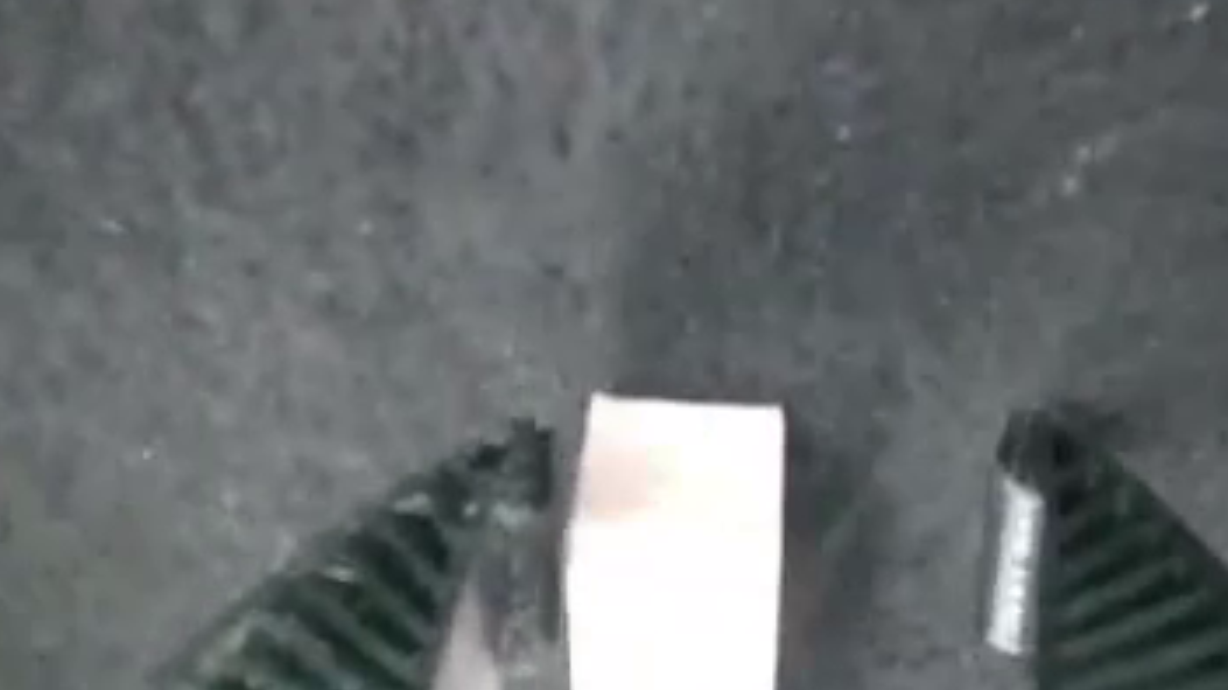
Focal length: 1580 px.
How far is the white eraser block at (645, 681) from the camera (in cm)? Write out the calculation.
True size ≈ 1.6 cm
Edge pixels: (571, 680), (774, 685)
Size in pixels = √((774 - 571)² + (685 - 680)²) = 203 px
Depth = focal length · true size / size in pixels = 1580 · 1.6 / 203 = 12.5 cm
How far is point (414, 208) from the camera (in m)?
0.119
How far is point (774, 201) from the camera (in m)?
0.116
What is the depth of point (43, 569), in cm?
14.7
